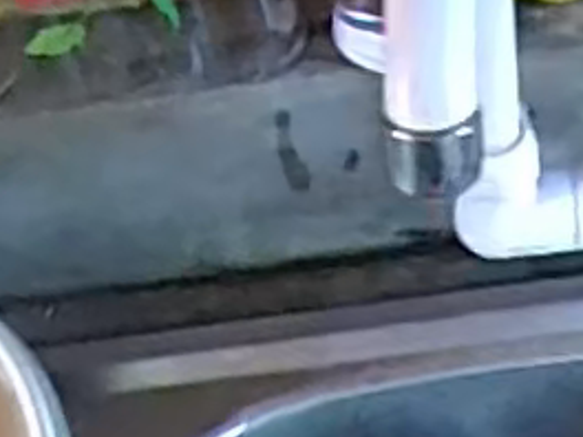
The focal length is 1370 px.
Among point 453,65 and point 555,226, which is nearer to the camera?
point 453,65

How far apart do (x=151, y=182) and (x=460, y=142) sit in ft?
1.152

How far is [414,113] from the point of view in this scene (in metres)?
0.311

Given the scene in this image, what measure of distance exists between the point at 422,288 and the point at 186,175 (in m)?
0.127

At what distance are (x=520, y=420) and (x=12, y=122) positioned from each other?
10.99 inches

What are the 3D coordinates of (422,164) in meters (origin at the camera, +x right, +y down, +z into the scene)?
(0.031, -0.013, 0.317)

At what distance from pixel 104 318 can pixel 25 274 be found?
4.4 centimetres

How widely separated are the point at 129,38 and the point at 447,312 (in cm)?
19.5

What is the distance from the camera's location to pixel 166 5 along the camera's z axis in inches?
23.15

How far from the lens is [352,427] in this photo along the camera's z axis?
66.3 centimetres

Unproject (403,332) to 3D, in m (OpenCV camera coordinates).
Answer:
(0.054, 0.055, 0.658)

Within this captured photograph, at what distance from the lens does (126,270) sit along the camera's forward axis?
693 millimetres

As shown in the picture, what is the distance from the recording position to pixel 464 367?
25.49 inches

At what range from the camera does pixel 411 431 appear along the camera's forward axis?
674 millimetres

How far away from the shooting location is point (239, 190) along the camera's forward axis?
25.67 inches

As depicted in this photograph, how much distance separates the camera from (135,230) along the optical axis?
2.218 ft

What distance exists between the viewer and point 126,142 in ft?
2.064

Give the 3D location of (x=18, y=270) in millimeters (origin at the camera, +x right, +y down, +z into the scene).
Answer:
(-131, 25, 687)

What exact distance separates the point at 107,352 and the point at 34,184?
0.322ft
